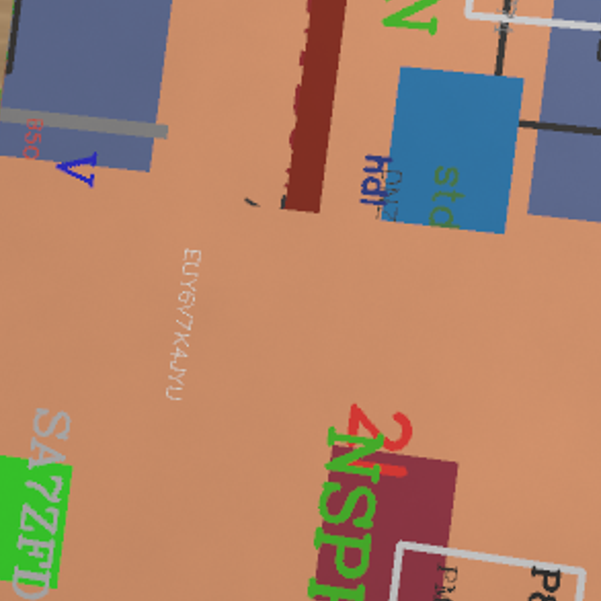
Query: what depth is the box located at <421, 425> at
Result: From the viewpoint of this photo, the box located at <421, 425> is 20.8 cm away.
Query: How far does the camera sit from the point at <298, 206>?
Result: The point at <298, 206> lies at roughly 21.6 cm from the camera.
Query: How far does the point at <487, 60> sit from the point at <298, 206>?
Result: The distance of the point at <298, 206> from the point at <487, 60> is about 5.7 cm.
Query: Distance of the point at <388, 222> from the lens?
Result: Looking through the camera, the point at <388, 222> is about 21.2 cm away.
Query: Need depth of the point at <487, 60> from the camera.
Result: The camera sees the point at <487, 60> at a depth of 21.1 cm.
